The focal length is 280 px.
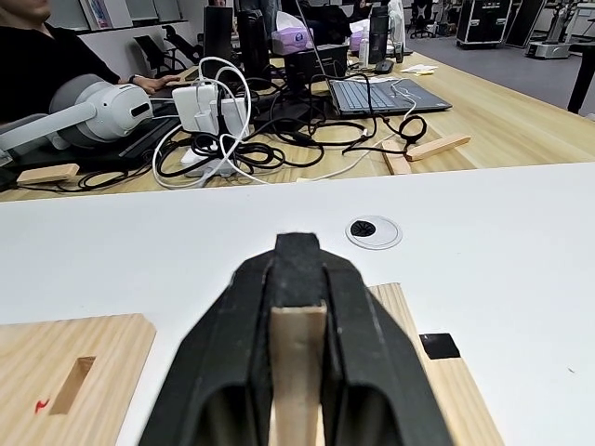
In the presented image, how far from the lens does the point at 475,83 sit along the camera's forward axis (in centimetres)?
80.2

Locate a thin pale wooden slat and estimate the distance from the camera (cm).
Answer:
(297, 358), 6.9 cm

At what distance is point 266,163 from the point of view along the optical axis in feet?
1.461

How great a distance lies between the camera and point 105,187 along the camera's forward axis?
458mm

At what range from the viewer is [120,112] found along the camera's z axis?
1.609 feet

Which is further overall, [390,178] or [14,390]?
[390,178]

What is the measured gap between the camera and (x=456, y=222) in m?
0.304

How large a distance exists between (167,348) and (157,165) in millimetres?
379

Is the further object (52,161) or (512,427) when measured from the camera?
(52,161)

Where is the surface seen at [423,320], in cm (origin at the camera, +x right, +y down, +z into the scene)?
(9.6, 6.2, 21.6)

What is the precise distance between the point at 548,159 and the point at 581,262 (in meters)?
0.255

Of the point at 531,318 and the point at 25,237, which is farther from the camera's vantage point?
the point at 25,237

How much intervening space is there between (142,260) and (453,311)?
0.295m

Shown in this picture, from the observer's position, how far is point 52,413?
160mm

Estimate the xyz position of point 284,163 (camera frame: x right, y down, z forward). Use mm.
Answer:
(-21, -127, 473)

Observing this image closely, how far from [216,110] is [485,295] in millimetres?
466

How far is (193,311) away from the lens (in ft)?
0.782

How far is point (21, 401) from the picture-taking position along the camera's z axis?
165mm
